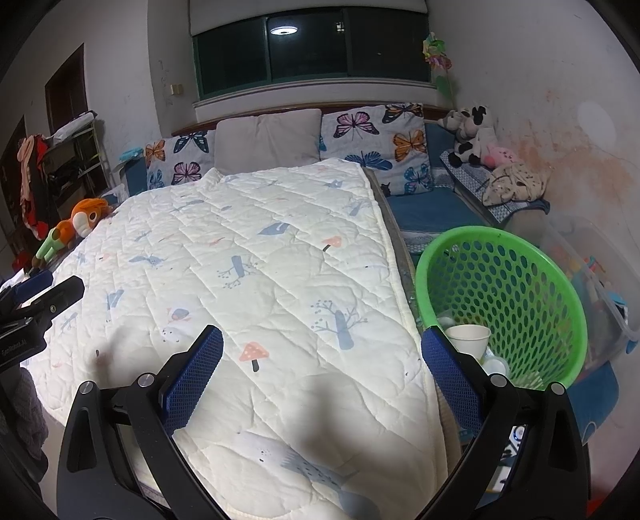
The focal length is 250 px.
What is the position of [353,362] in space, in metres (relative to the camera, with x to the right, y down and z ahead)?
(0.027, 0.088, 0.195)

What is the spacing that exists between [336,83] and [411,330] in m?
2.006

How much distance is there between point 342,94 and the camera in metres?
1.652

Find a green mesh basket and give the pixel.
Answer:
(520, 255)

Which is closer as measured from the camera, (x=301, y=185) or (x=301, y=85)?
(x=301, y=185)

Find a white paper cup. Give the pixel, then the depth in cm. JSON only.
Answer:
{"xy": [468, 338], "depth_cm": 29.7}

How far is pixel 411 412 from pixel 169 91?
85.00 inches

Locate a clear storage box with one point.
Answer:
[596, 279]

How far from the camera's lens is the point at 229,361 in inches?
7.90

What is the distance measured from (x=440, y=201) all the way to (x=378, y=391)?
1148 millimetres

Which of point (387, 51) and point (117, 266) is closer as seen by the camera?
point (117, 266)

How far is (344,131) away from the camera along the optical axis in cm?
109.0

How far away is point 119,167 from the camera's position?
1300 mm

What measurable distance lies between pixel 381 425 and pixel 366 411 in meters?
0.017

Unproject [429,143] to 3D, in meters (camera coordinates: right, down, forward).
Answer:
(0.595, -0.638, 1.172)

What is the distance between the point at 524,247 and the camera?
29.3 centimetres

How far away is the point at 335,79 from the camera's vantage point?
159.4 cm

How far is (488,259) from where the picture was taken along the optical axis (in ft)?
1.114

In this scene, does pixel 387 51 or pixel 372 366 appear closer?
pixel 372 366

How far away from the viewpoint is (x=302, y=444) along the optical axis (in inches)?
5.58
